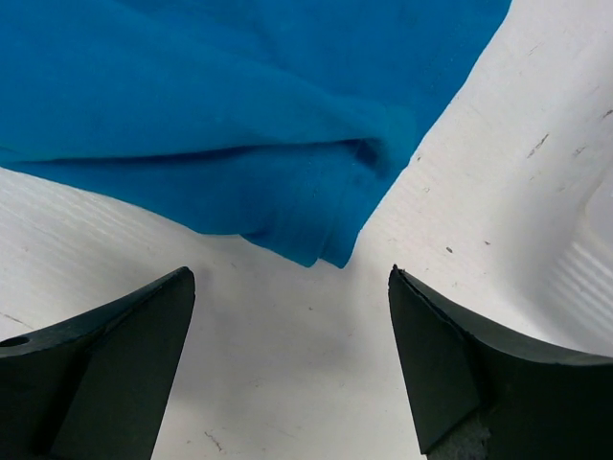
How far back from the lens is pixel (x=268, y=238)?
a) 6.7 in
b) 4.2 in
a

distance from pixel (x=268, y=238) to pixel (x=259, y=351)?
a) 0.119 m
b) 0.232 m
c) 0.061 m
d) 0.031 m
c

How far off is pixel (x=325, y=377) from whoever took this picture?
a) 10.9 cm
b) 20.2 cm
b

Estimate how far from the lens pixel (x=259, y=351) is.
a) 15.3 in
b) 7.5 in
b

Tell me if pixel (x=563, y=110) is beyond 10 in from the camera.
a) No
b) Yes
a

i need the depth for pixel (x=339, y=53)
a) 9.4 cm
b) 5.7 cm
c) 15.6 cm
c

